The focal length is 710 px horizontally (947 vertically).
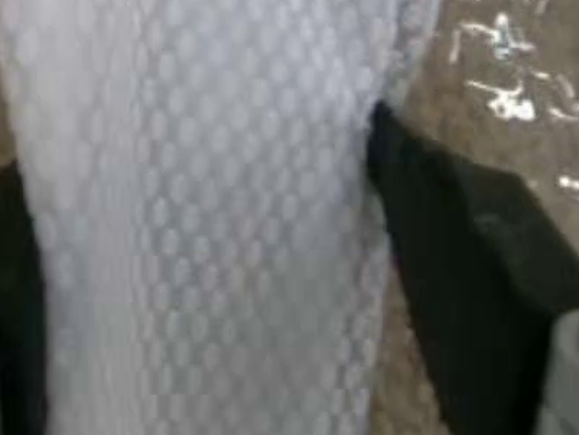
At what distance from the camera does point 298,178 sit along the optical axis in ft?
0.42

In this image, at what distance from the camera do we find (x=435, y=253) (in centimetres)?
11.3

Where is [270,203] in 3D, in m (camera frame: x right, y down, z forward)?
(-0.004, -0.002, 0.126)

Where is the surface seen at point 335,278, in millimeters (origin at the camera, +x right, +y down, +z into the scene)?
(8, 8, 136)

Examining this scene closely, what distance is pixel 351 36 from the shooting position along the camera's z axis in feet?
0.42

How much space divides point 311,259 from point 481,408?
41 mm

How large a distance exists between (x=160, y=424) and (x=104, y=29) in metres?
0.06

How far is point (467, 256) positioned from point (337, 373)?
0.142ft

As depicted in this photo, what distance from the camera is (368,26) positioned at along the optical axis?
13.1 centimetres

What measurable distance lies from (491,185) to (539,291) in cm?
2.0

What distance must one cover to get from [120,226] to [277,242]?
0.03 metres

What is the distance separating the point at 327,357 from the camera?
0.455ft

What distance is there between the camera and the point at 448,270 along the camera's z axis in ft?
0.36

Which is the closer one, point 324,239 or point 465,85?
point 324,239

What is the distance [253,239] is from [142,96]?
0.092 feet

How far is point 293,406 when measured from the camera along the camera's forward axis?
0.452ft

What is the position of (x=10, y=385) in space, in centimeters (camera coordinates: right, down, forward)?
(-3.6, 1.6, 8.7)

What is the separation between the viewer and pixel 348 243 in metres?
0.14

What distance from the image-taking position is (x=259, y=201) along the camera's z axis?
12.5 centimetres
